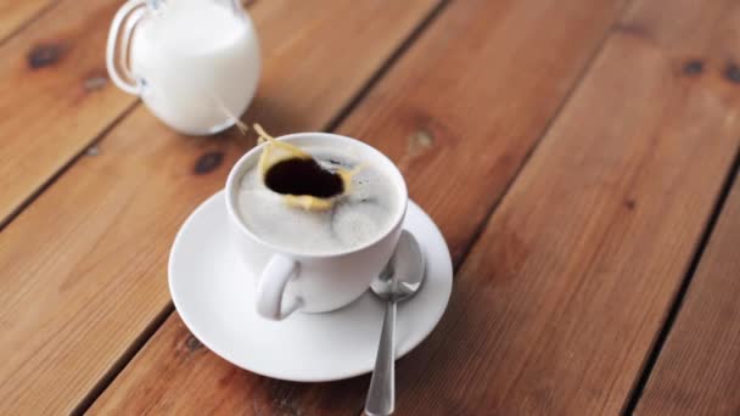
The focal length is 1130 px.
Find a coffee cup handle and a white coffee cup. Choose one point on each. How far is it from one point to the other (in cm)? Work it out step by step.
Coffee cup handle: at (276, 288), depth ≈ 54.1 cm
White coffee cup: at (313, 269), depth ≈ 55.0 cm
Gap in the image plane ≈ 1.9 cm
Depth gap = 55.0 − 54.1 = 0.9 cm
Straight-line distance = √(gap in the image plane² + depth gap²) = √(1.9² + 0.9²) = 2.1 cm
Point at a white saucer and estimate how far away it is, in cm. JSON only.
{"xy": [301, 335], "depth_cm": 57.9}
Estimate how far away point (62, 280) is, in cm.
62.0
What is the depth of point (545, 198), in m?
0.688
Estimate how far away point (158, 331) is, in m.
0.598
